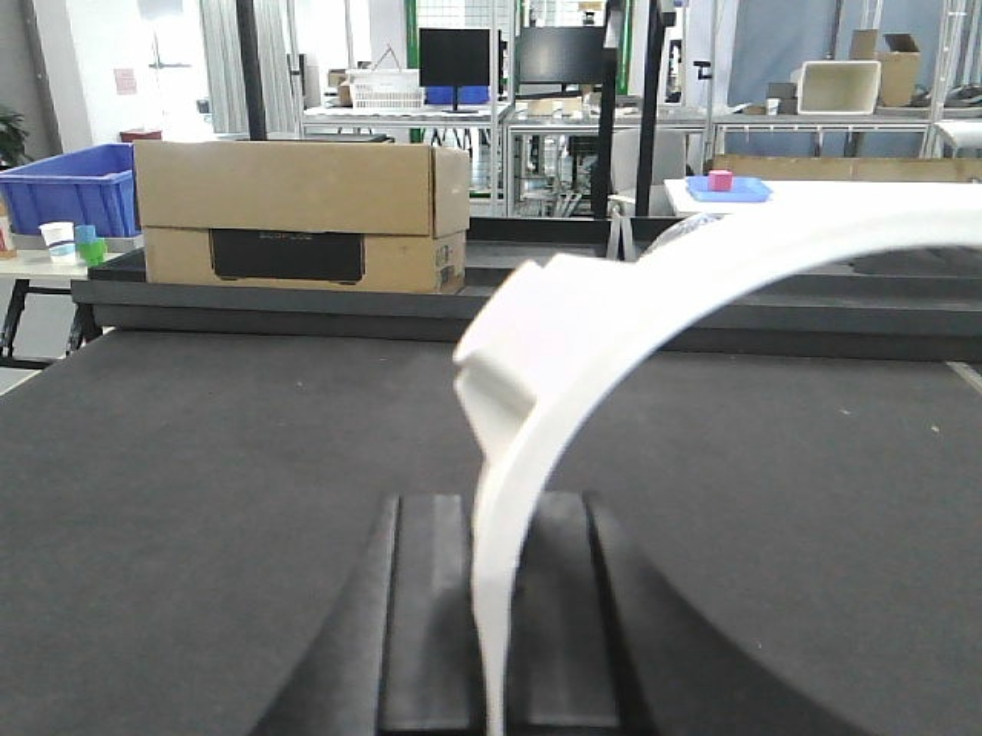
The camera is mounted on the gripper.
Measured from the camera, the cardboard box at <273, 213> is 114.5 cm away.
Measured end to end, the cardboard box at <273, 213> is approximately 51.0 cm.
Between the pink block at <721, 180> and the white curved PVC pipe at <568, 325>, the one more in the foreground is the white curved PVC pipe.
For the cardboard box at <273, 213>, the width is 22.5 cm.
